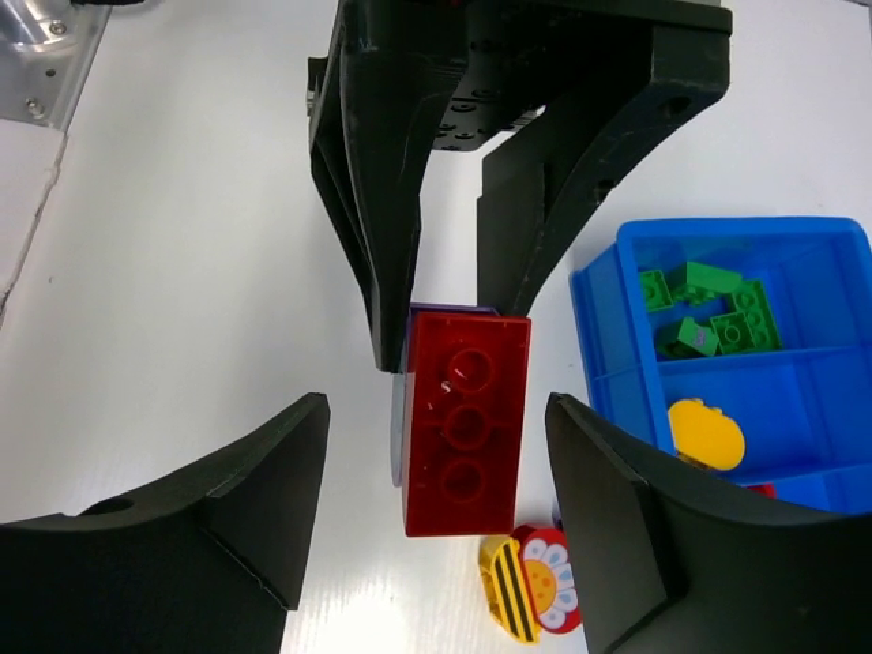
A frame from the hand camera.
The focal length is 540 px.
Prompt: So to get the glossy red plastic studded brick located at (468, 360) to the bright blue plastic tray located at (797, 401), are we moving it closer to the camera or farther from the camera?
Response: farther

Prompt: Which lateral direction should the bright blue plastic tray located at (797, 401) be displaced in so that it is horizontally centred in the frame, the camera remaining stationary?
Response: left

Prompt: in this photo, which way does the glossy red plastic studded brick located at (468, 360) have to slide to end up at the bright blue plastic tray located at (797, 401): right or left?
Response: right

